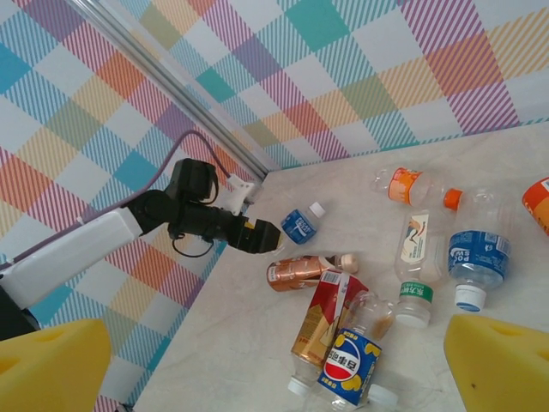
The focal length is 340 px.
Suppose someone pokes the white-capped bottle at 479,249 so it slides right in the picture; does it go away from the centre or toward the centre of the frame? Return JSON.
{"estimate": "away from the centre"}
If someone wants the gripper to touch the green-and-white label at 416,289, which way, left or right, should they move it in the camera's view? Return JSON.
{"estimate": "right"}
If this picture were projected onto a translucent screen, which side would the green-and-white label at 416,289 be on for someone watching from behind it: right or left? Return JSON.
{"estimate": "left"}
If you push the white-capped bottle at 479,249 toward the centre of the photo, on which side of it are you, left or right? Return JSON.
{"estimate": "right"}
